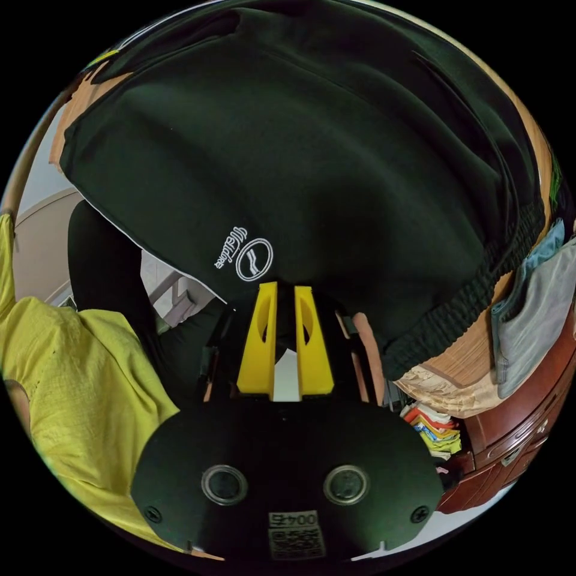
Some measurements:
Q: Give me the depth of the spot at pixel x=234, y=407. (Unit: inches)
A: 1.8 in
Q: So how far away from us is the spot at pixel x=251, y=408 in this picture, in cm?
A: 4.7 cm
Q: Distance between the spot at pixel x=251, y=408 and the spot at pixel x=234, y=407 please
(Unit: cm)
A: 0.6 cm
